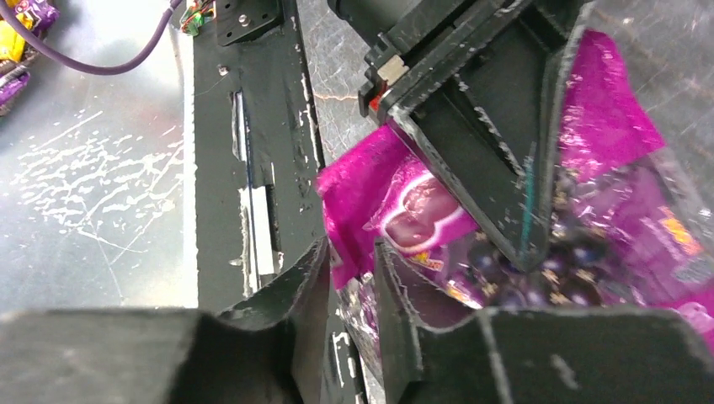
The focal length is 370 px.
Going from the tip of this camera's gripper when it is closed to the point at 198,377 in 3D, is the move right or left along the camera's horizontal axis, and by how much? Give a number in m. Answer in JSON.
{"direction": "left", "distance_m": 0.016}

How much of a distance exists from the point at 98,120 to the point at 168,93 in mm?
100

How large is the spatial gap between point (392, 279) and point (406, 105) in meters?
0.06

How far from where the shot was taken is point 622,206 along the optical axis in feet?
0.46

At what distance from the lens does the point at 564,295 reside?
0.14 metres

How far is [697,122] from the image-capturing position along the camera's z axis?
0.19 m

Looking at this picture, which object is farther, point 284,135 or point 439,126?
point 284,135

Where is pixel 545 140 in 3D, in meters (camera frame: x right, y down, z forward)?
(0.069, -0.023, 0.132)

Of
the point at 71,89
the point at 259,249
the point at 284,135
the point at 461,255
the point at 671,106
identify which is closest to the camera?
the point at 461,255

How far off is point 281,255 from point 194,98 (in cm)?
19.0

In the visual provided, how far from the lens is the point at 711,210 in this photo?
7.01 inches

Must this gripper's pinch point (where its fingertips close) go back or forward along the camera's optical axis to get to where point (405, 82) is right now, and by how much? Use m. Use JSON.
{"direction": "back", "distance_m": 0.030}

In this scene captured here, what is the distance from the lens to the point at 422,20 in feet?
0.41

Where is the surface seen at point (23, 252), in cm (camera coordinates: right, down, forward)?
(-34.0, 5.0, 37.0)

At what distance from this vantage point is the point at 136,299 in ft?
0.96

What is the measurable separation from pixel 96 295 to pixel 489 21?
35.8 centimetres

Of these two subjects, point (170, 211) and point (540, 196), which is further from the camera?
point (170, 211)

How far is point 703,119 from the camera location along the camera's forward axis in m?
0.19

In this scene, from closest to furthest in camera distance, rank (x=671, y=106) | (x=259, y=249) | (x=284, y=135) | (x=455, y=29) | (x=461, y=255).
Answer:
(x=455, y=29) < (x=461, y=255) < (x=671, y=106) < (x=259, y=249) < (x=284, y=135)

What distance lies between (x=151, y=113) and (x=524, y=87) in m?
0.35

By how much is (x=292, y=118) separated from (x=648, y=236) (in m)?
0.24

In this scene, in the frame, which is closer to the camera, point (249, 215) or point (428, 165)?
point (428, 165)

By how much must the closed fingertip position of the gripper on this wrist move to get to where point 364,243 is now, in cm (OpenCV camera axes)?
(0.6, 0.0, 0.4)

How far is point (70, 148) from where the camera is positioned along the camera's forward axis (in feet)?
1.30

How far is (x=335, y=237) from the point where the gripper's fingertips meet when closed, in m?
0.007

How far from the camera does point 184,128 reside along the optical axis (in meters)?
0.34

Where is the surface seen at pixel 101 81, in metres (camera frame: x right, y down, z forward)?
(-0.294, -0.141, 0.417)
